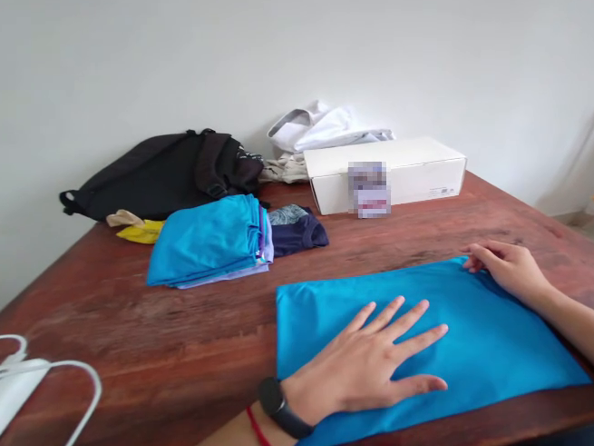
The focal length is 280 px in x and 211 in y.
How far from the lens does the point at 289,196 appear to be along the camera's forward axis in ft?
2.599

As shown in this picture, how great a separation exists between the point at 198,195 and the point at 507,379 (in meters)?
0.749

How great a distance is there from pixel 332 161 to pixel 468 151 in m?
0.835

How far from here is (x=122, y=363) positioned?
1.385 feet

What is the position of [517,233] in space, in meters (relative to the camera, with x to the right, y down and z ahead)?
(0.411, 0.027, 0.451)

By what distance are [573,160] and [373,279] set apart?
1.387 metres

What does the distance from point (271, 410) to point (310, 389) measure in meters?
0.039

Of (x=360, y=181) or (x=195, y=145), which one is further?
(x=195, y=145)

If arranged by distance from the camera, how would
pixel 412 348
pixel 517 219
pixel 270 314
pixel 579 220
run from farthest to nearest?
1. pixel 579 220
2. pixel 517 219
3. pixel 270 314
4. pixel 412 348

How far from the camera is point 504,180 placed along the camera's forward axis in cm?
113.8

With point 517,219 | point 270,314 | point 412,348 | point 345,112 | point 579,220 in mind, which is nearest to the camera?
point 412,348

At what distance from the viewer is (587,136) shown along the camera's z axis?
0.958 metres

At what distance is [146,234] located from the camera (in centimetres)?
68.4

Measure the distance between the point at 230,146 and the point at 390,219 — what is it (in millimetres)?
548

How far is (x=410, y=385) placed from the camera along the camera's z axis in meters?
0.262

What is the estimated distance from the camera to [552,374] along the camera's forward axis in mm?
241

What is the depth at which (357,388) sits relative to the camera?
26.4 cm

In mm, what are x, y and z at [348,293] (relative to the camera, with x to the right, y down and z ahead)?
(76, 137, 405)

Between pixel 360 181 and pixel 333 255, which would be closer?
pixel 333 255

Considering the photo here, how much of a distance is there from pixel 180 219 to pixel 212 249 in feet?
0.479

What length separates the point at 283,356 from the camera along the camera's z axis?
352 millimetres

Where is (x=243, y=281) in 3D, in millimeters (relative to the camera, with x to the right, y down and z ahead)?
(-88, 133, 511)

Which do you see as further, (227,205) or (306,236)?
(227,205)
